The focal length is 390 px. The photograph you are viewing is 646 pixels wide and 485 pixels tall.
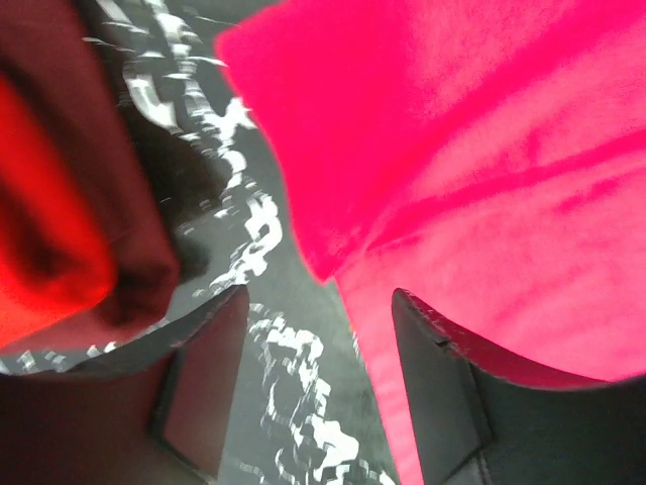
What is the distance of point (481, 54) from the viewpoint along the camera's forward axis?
0.462ft

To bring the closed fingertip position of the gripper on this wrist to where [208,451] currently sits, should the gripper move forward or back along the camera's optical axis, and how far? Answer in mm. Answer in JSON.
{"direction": "back", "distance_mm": 46}

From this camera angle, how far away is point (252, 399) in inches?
9.72

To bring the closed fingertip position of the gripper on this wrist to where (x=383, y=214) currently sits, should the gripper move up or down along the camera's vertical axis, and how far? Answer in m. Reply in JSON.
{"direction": "up", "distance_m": 0.033}

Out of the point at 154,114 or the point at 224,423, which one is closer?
the point at 224,423

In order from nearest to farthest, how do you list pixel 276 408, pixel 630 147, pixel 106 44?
pixel 630 147
pixel 106 44
pixel 276 408

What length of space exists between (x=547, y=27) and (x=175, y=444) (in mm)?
166

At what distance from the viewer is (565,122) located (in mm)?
145

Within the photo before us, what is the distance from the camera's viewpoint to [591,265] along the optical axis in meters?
0.17

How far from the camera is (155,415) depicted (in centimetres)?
7.0

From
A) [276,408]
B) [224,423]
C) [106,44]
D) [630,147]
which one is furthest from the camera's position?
[276,408]

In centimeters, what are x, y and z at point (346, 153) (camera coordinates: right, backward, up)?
(0.9, -16.3, 3.9)

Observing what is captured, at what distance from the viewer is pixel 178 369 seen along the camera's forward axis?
81 millimetres

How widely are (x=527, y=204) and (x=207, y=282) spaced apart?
0.16m

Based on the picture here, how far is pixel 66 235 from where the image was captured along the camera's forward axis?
0.15 m

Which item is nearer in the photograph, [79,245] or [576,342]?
[79,245]

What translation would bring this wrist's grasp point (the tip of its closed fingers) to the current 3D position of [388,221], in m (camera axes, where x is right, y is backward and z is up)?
(0.030, -0.026, 0.030)

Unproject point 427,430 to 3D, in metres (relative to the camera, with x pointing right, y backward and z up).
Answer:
(0.027, -0.104, -0.049)

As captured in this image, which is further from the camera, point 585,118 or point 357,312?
point 357,312

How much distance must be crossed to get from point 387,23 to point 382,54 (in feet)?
0.03

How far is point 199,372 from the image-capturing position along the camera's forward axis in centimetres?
9.4

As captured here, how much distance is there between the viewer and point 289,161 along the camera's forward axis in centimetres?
16.7

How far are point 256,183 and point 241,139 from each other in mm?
21

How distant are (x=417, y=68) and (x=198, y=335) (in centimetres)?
12.2

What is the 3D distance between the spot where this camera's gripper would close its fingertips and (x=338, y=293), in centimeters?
5.1

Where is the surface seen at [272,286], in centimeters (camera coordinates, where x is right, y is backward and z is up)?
(-2.7, -20.7, -2.1)

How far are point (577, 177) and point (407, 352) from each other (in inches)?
3.82
